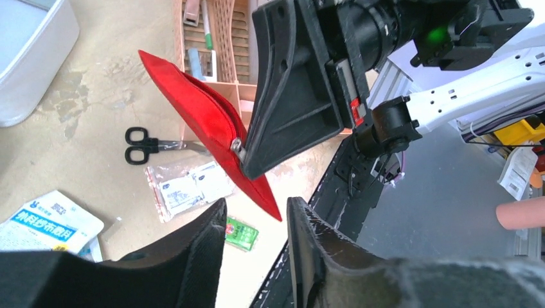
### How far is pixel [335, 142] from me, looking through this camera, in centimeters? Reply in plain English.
58.4cm from the camera.

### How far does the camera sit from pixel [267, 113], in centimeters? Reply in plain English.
Looks like 19.1cm.

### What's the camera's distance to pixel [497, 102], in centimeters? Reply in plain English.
Depth: 40.2cm.

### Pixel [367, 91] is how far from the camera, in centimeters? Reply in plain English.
20.0cm, roughly.

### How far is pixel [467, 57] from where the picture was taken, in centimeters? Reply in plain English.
Roughly 23.9cm.

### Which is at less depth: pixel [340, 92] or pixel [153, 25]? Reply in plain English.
Pixel [340, 92], it seems.

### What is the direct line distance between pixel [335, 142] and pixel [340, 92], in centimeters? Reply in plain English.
The distance is about 39.9cm.

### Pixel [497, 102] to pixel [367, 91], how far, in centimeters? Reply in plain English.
Somewhere around 32.9cm.

